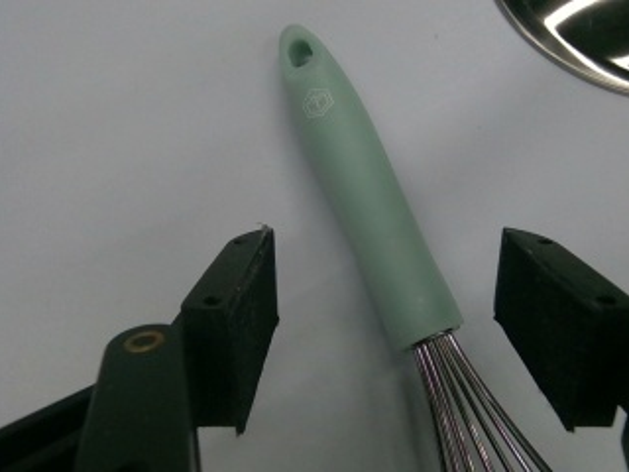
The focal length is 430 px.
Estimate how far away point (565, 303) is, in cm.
7.6
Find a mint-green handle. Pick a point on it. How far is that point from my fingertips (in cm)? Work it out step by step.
Where the fingertips would meet: pixel (378, 264), depth ≈ 11.4 cm
Mint-green handle: pixel (343, 146), depth ≈ 14.0 cm
Forward = object depth - fingertip depth = 14.0 - 11.4 = 2.6 cm
Right of the fingertips ≈ -0.9 cm
Down from the fingertips ≈ -3.7 cm
Total distance = √(forward² + right² + down²) = √(2.6² + (-0.9)² + (-3.7)²) = 4.6 cm
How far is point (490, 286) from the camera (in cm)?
15.2
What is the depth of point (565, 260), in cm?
8.3
